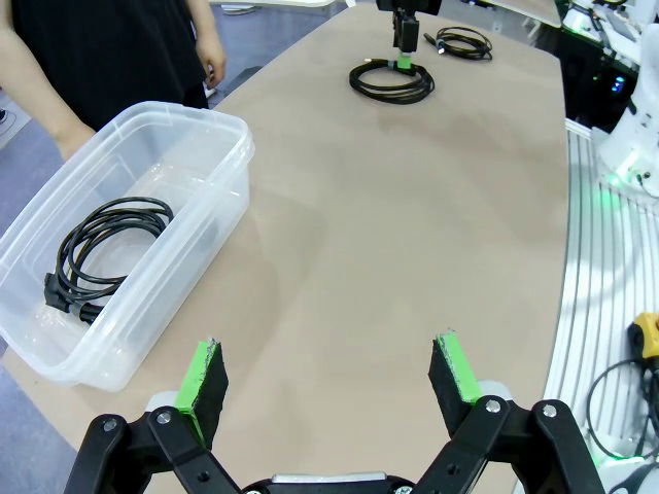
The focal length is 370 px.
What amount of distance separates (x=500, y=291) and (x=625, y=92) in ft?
9.01

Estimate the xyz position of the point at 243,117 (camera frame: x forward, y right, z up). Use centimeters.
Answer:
(57.6, -13.9, 22.2)

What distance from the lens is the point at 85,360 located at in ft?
0.80

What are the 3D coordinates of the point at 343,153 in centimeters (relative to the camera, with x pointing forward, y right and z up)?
(52.3, 2.2, 14.3)

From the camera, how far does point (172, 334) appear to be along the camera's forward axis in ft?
1.21

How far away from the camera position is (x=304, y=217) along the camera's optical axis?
0.46 metres

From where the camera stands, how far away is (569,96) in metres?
1.54

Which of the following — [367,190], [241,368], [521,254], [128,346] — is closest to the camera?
[128,346]

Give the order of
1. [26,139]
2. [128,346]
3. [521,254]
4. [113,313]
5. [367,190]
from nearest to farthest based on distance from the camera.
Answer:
[113,313]
[128,346]
[521,254]
[367,190]
[26,139]

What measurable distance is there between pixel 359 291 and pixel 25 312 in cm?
40.8

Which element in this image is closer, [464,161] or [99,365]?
[99,365]

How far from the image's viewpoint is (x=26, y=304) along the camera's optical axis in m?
0.34

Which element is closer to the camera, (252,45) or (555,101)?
(555,101)

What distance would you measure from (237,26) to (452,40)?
2.53 m

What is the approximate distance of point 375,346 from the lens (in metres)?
0.36

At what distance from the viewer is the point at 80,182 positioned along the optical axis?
38.9cm

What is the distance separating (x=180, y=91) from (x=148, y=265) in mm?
597

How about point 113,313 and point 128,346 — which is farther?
point 128,346

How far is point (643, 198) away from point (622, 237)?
17.5 cm

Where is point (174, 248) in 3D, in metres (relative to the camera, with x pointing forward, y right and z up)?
(0.313, -0.137, 0.004)

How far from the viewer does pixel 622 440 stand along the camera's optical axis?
401 mm

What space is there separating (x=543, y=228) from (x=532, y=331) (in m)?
0.16

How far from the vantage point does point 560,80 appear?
699mm
